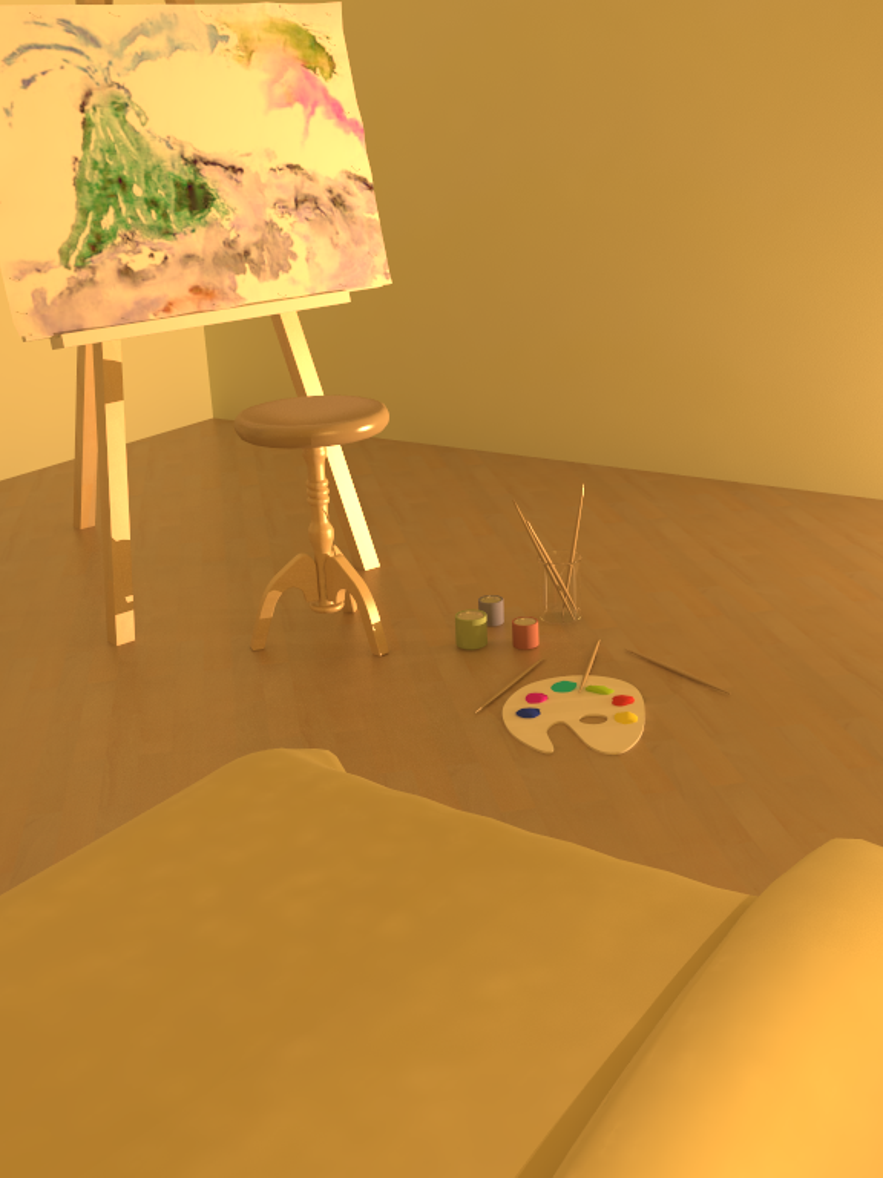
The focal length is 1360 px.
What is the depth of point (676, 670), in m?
2.937
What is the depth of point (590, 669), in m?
2.984
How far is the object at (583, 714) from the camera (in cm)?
277.3
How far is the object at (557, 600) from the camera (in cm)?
325.1
